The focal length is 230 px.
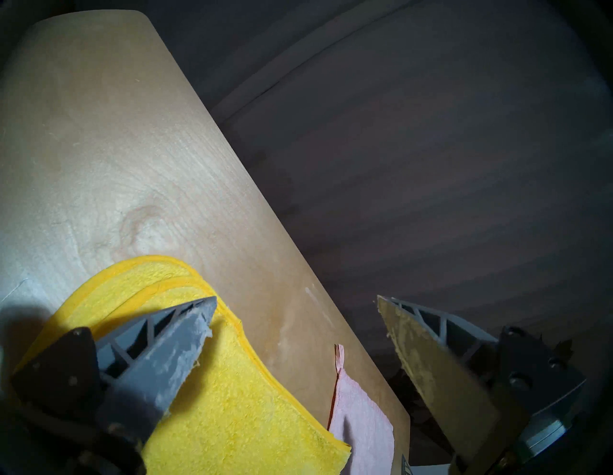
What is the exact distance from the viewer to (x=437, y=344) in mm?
70

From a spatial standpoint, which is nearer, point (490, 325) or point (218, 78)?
point (218, 78)

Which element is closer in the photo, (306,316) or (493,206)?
(306,316)

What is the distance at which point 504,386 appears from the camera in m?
0.044

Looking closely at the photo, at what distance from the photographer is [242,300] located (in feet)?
0.855

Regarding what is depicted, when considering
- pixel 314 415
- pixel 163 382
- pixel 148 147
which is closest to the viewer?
pixel 163 382

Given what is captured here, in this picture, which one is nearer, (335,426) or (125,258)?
(125,258)

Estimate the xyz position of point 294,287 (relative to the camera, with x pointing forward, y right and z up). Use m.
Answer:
(0.354, -0.013, -0.078)

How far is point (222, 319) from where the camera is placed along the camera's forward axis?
213mm

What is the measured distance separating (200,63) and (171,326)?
3.224ft

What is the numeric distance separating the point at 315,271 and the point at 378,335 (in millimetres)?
539

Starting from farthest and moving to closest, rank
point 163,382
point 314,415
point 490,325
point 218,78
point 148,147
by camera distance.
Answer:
1. point 490,325
2. point 218,78
3. point 314,415
4. point 148,147
5. point 163,382

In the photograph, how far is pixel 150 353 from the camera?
6.5cm

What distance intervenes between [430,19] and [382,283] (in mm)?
999

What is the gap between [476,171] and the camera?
0.721m

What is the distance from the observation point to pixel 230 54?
0.707 m

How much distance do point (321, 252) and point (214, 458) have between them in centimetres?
93.1

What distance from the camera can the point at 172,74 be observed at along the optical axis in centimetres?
26.2

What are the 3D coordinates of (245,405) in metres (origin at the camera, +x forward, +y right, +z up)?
(0.198, -0.053, -0.157)

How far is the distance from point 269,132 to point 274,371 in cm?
78.8

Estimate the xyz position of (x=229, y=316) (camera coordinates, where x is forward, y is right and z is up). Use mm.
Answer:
(219, -70, -78)

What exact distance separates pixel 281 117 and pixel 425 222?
65.8 cm

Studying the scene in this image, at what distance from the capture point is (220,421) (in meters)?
0.172
